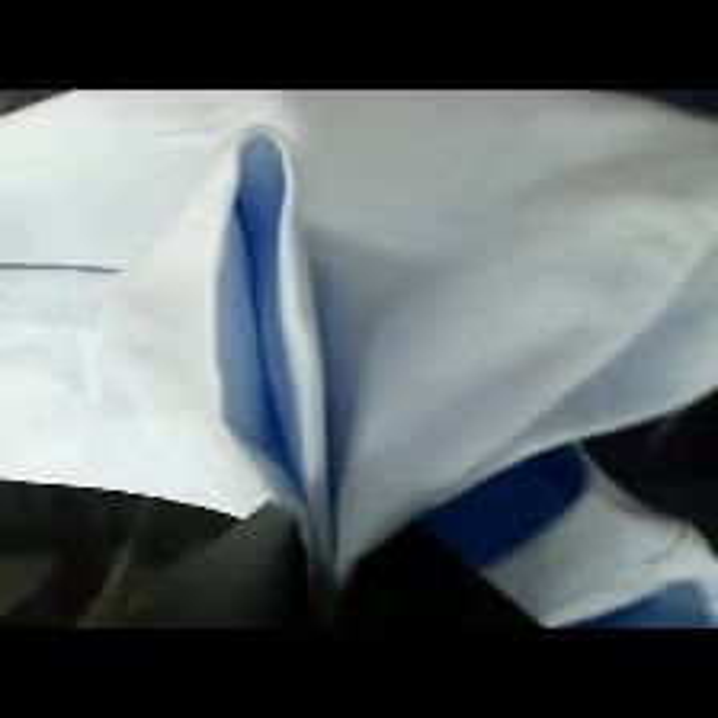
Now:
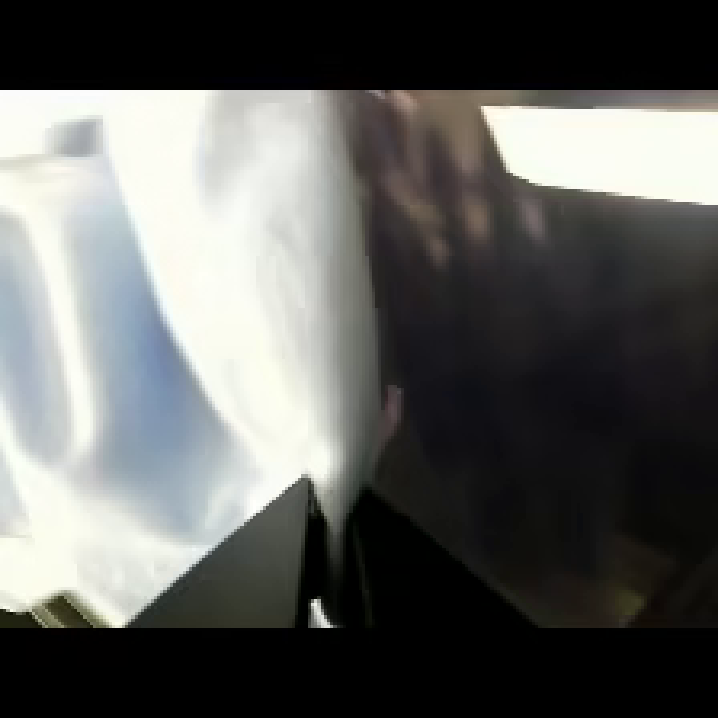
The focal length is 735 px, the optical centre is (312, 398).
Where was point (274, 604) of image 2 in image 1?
on the gripper
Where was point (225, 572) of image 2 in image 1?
on the gripper
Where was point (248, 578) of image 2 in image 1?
on the gripper
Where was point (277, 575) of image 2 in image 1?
on the gripper
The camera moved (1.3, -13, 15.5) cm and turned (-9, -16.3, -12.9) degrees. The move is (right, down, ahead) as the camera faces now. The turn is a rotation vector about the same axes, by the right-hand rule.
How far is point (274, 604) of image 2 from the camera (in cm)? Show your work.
Same point in image 1: it moves with the camera, so can't triangulate
Depth by eye ≈ 10.8 cm
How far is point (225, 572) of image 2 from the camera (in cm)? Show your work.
Same point in image 1: it moves with the camera, so can't triangulate
Depth by eye ≈ 11.5 cm
